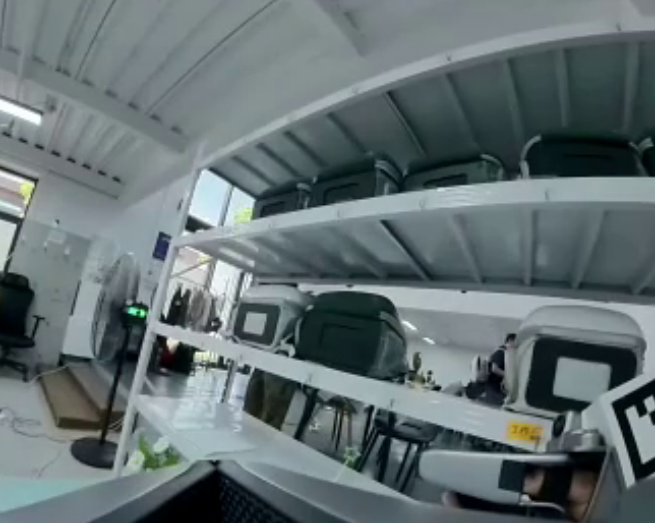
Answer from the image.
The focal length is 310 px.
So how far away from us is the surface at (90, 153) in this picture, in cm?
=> 304.9 cm.
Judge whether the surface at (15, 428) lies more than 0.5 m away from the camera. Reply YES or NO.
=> YES.
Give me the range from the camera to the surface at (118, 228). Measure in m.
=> 3.710 m.
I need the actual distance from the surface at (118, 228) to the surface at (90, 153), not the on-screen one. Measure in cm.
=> 116.1 cm.
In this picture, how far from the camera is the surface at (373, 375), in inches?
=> 34.3 in.
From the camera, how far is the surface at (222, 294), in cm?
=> 502.8 cm.
